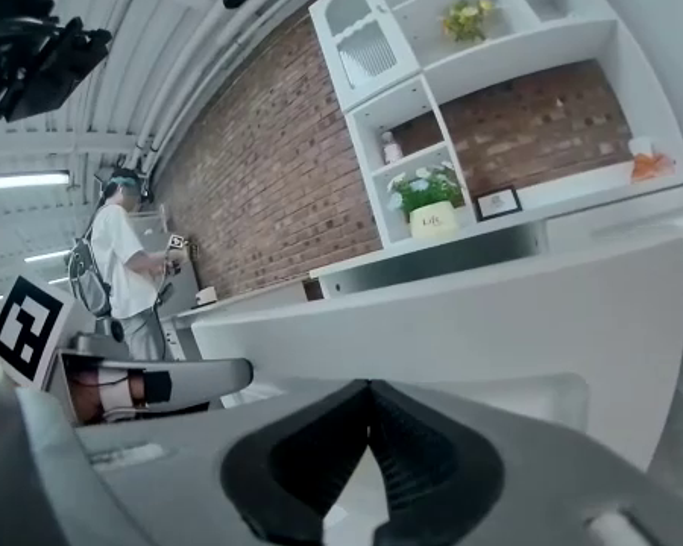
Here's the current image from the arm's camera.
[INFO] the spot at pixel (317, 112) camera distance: 110.8 centimeters
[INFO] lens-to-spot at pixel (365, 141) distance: 72.5 centimeters
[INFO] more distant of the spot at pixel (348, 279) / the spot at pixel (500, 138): the spot at pixel (500, 138)
